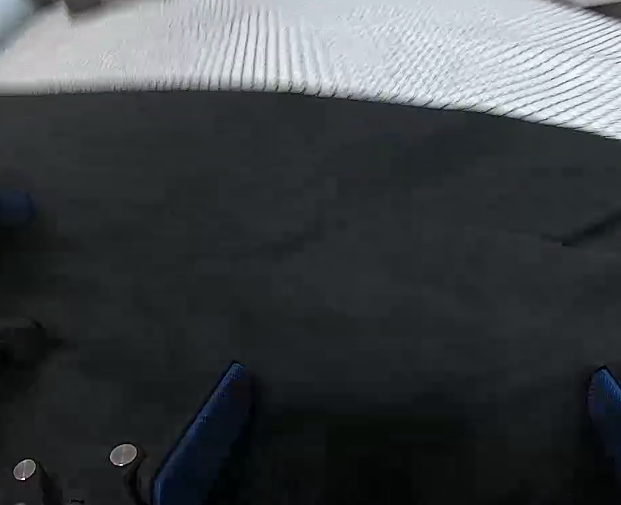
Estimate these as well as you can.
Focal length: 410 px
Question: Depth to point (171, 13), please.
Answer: Roughly 39.4 centimeters

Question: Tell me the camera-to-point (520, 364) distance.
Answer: Roughly 12.1 centimeters

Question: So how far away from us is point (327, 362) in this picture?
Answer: Roughly 13.2 centimeters

